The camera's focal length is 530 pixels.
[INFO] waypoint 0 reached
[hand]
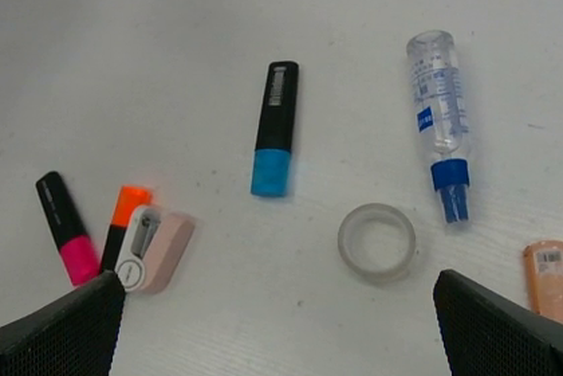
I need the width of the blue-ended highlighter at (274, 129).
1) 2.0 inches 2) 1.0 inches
2)
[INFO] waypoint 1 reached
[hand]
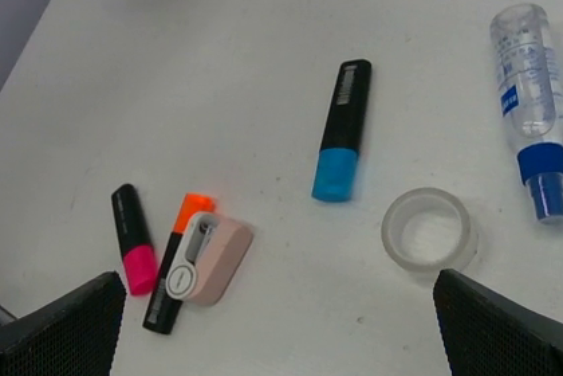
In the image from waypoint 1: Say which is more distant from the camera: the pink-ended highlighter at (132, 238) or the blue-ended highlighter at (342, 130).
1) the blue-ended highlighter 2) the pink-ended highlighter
2)
